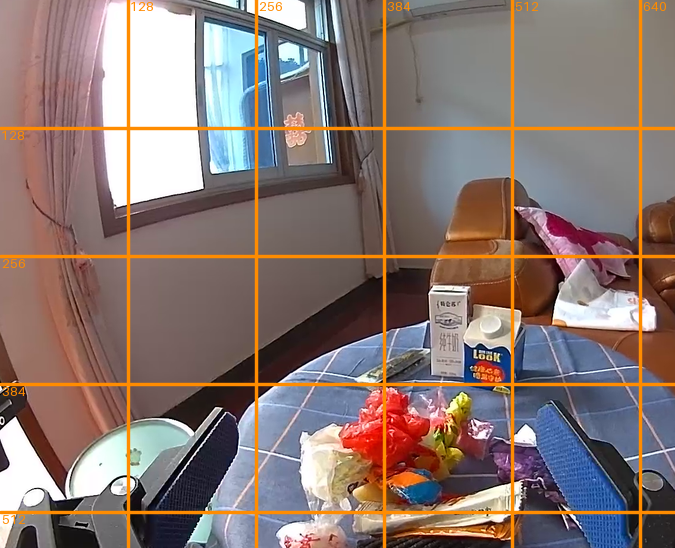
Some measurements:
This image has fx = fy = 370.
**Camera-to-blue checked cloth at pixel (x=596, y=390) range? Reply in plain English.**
Relative to the camera, the blue checked cloth at pixel (x=596, y=390) sits at a depth of 38 centimetres.

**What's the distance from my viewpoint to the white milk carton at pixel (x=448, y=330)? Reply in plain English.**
From the lens, the white milk carton at pixel (x=448, y=330) is about 49 centimetres away.

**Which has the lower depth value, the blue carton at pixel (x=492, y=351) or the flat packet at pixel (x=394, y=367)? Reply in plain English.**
Looking at the blue carton at pixel (x=492, y=351) and the flat packet at pixel (x=394, y=367), the camera sits closer to the blue carton.

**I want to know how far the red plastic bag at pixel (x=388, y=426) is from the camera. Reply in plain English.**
The camera is separated from the red plastic bag at pixel (x=388, y=426) by 27 centimetres.

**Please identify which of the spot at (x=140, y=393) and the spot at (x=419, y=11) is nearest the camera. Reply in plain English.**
Looking at the spot at (x=140, y=393) and the spot at (x=419, y=11), the camera sits closer to the spot at (x=140, y=393).

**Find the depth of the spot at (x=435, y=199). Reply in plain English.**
Along the camera's viewing axis, the spot at (x=435, y=199) is 269 centimetres out.

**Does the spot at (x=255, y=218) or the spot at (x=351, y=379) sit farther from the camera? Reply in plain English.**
Of the spot at (x=255, y=218) and the spot at (x=351, y=379), the one with the larger depth is the spot at (x=255, y=218).

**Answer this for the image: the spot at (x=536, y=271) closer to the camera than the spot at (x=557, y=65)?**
Yep.

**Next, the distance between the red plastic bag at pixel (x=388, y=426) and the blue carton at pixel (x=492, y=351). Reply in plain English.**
As the crow flies, the red plastic bag at pixel (x=388, y=426) to the blue carton at pixel (x=492, y=351) is 23 centimetres.

